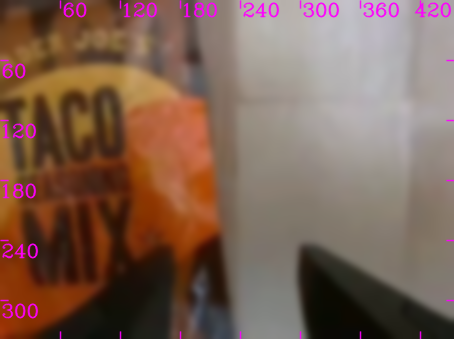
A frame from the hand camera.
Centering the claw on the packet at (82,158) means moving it 0.041m to the left and 0.023m up.
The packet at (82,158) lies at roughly 0.113m from the camera.
